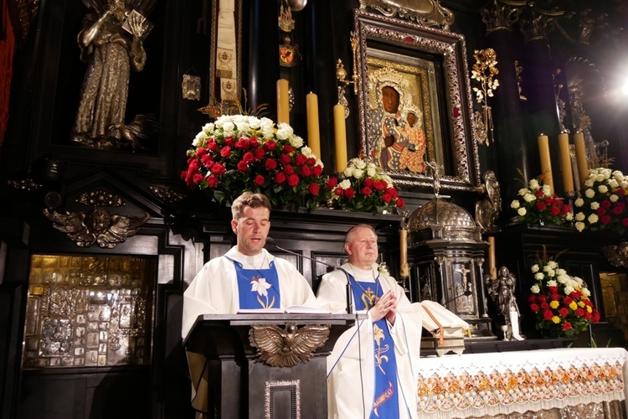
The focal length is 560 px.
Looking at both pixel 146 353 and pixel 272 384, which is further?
pixel 146 353

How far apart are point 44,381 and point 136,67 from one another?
3140 mm

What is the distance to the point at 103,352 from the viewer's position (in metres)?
5.34

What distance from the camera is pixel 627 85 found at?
842 cm

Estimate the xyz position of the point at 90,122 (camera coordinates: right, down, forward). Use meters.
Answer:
(-2.13, -0.83, 5.30)

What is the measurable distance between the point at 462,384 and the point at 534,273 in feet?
7.76

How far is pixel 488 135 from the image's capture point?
731 cm

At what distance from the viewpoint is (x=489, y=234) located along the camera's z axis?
22.0 ft

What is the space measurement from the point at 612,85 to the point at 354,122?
464 centimetres

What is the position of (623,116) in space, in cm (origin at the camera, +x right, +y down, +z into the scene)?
(470, -142, 844)

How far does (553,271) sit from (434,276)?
1.60 m

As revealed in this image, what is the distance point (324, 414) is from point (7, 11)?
4172mm

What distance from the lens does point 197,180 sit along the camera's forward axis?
4488mm

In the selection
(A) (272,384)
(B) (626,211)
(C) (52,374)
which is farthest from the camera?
(B) (626,211)

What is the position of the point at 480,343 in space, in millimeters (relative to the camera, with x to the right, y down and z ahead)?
(1521, 1222, 5082)

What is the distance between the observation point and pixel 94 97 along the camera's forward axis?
5.36 meters

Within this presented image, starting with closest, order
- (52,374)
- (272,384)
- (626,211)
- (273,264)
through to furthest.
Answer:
(272,384) < (273,264) < (52,374) < (626,211)

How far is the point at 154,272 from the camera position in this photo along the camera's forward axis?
525 cm

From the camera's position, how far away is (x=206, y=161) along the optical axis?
446 cm

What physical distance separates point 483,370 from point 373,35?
430 centimetres

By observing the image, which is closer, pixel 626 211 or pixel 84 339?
pixel 84 339

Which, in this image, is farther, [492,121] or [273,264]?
[492,121]

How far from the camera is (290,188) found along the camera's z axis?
461 cm
